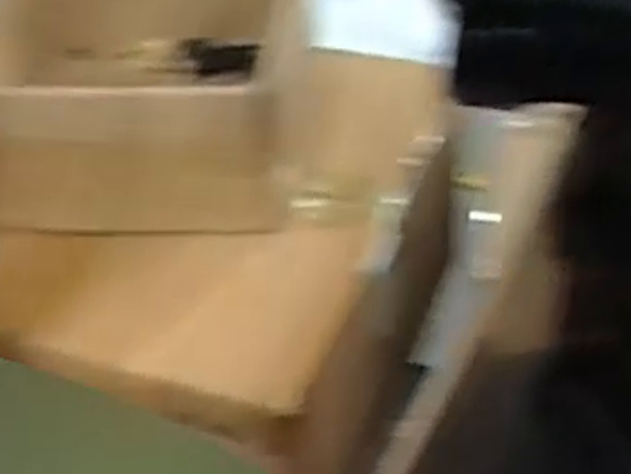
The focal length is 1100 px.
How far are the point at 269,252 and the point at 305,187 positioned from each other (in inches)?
2.79

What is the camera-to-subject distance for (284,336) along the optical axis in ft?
3.277

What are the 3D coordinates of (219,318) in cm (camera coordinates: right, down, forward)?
(-8.9, 7.5, 102.1)

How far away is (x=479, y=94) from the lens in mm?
750

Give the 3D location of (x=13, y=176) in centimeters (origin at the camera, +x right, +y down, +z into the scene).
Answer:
(-28.6, -5.7, 104.9)

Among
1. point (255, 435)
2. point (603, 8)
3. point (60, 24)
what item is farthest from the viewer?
point (60, 24)

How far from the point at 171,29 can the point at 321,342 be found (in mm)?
448

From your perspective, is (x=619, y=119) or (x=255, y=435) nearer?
(x=619, y=119)

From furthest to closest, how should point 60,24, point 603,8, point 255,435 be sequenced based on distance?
point 60,24, point 255,435, point 603,8

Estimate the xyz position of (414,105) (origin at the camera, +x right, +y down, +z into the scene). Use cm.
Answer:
(9.5, -12.6, 105.0)

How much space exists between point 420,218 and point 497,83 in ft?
1.013

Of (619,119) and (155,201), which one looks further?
(155,201)

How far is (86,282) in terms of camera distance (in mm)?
1050

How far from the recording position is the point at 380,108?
3.412 feet

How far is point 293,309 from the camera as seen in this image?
1010 millimetres

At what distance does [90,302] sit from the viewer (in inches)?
41.22

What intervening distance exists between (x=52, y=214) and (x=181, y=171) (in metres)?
0.131

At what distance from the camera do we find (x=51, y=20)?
1194 millimetres

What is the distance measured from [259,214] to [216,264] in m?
0.062

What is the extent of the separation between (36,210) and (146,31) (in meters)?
0.290

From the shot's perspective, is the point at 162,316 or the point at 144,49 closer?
the point at 162,316

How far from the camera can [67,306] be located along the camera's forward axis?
105.2 centimetres

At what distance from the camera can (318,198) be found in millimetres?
1045
